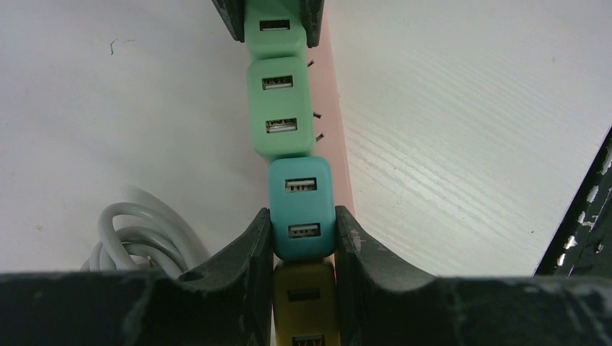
Would you say the light green plug at [277, 76] is narrower than 1.1 cm?
[1] Yes
[2] No
2
On the screen, to get to the light green plug at [277, 76], which vertical direction does the yellow plug at [304, 300] need to take?
[1] down
[2] up
2
